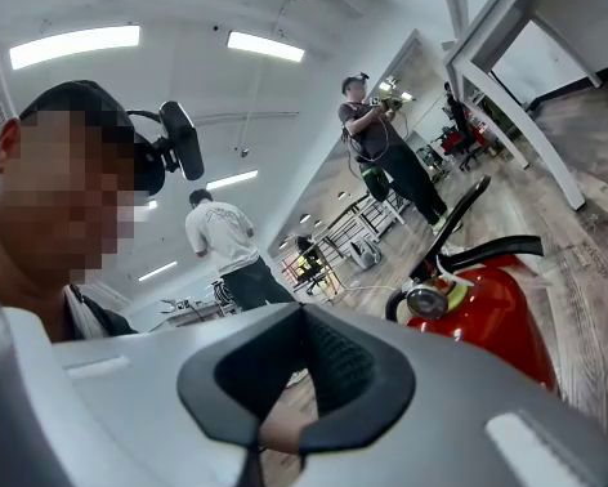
- the point at (152, 53) depth from viewpoint: 1.28 m.
- camera range to the point at (327, 57): 2.67 m.
- the point at (300, 49) camera depth: 1.92 m.
